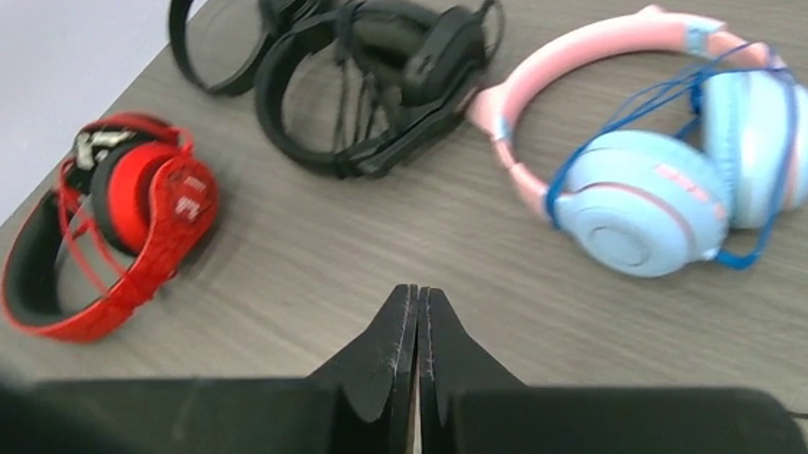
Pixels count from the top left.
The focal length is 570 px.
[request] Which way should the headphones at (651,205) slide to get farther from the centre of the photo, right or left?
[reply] right
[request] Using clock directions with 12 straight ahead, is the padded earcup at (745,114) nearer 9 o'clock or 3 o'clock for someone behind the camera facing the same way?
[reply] 3 o'clock
